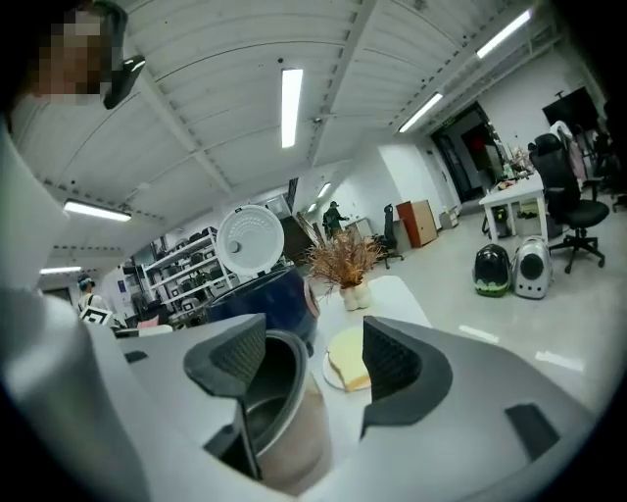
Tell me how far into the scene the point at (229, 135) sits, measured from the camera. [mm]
Estimated at 1655 millimetres.
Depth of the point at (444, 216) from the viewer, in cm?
Approximately 277.4 centimetres.
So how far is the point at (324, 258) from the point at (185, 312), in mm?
Just about 3484 millimetres.
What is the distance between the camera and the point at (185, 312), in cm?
The camera is 229.9 centimetres from the point at (185, 312).
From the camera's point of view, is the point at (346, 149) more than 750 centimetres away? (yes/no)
no
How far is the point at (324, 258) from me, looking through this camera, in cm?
Looks like 40.5 centimetres.
